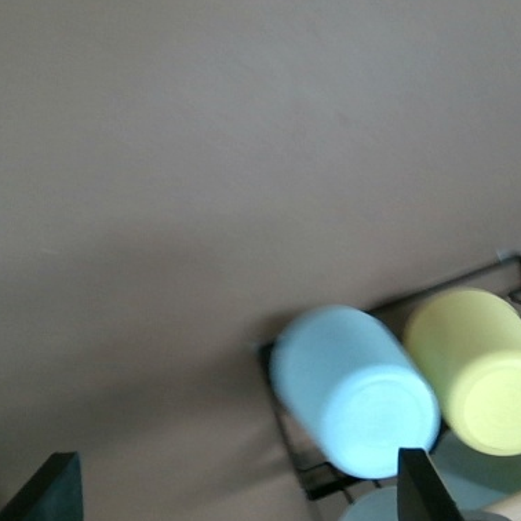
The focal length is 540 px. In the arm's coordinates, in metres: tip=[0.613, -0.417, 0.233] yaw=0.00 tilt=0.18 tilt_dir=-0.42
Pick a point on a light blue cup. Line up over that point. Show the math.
Light blue cup: pixel (343, 375)
Going straight down, the gripper lands at: (209, 293)
Error right in the picture ~ 0.057 m
Error up in the picture ~ -0.010 m
Picture right, in the arm's axes = (cos(yaw), sin(yaw)) = (cos(0.00), sin(0.00)) = (1.000, 0.000)
Picture up, in the arm's axes = (-sin(yaw), cos(yaw)) = (0.000, 1.000)
Move = error right * picture right + error up * picture up = 0.057 * (1.000, 0.000) + (-0.010) * (0.000, 1.000) = (0.057, -0.010) m
Goal = tip + move = (0.613, -0.417) + (0.057, -0.010) = (0.670, -0.427) m
Length of the move = sqrt(0.057**2 + (-0.010)**2) = 0.058 m
Already lined up (within 0.02 m)? 0.058 >= 0.02, so no
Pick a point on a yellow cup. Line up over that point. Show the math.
Yellow cup: pixel (489, 375)
Going straight down, the gripper lands at: (209, 293)
Error right in the picture ~ 0.129 m
Error up in the picture ~ -0.014 m
Picture right, in the arm's axes = (cos(yaw), sin(yaw)) = (cos(0.00), sin(0.00)) = (1.000, 0.000)
Picture up, in the arm's axes = (-sin(yaw), cos(yaw)) = (0.000, 1.000)
Move = error right * picture right + error up * picture up = 0.129 * (1.000, 0.000) + (-0.014) * (0.000, 1.000) = (0.129, -0.014) m
Goal = tip + move = (0.613, -0.417) + (0.129, -0.014) = (0.742, -0.431) m
Length of the move = sqrt(0.129**2 + (-0.014)**2) = 0.130 m
Already lined up (within 0.02 m)? 0.130 >= 0.02, so no
